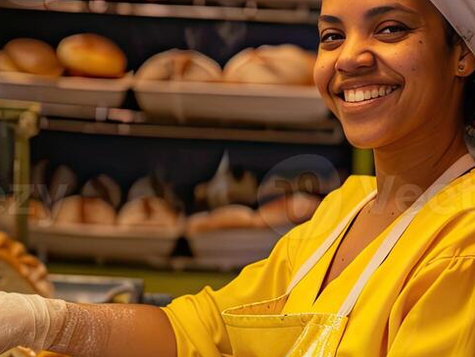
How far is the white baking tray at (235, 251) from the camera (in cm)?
362.7
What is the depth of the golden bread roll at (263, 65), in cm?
358.8
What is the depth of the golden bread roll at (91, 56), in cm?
363.7
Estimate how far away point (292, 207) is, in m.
3.648
